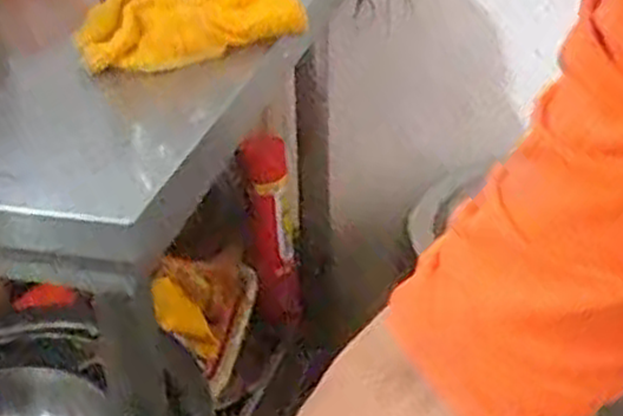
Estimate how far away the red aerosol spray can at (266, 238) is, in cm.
125.7
